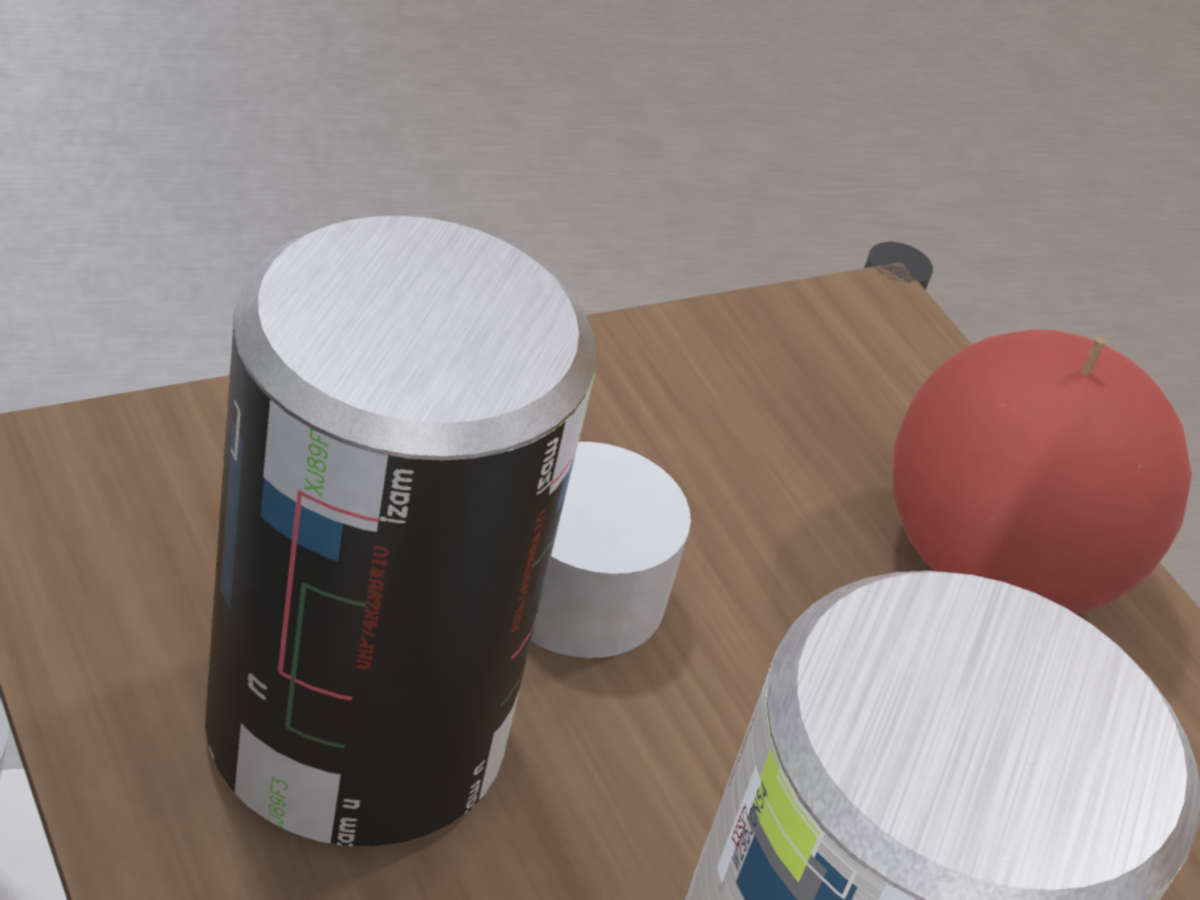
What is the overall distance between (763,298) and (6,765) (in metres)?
1.221

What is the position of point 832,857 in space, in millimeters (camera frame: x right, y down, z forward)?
(36, 64, 304)

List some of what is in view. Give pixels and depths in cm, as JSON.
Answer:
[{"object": "cap", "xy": [611, 554], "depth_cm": 44.6}]

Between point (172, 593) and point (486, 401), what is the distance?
0.147 metres

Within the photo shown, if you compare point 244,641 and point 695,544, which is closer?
point 244,641

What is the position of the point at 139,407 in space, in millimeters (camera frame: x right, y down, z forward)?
(-117, -11, 496)

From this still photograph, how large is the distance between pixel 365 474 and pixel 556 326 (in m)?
0.047

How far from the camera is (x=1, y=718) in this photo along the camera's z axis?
2.270 feet

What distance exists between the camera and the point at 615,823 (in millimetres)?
428

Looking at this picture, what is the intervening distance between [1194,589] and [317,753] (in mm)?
1807

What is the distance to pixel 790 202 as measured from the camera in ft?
8.031

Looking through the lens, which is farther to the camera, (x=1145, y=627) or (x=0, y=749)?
(x=0, y=749)

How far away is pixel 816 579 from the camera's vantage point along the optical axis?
49.5cm

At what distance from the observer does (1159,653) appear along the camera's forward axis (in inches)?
19.62

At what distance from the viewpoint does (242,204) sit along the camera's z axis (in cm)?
224.1

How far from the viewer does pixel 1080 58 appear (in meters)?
2.859

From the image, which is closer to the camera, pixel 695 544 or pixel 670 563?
pixel 670 563

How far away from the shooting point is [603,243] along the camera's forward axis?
2.313 meters
